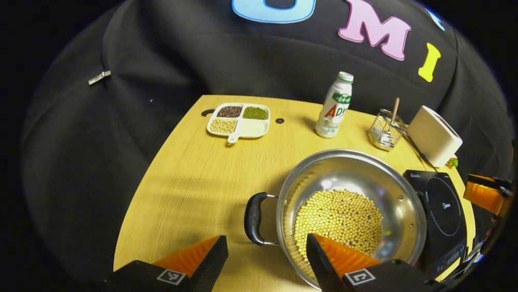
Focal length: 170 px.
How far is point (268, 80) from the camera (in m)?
0.555
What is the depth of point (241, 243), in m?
0.230
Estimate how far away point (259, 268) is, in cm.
20.2
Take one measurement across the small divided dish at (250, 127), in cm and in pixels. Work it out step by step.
Real span ≈ 16.3 cm
Edge pixels: (208, 123), (269, 123)
Span in pixels = 269 − 208 = 61 px
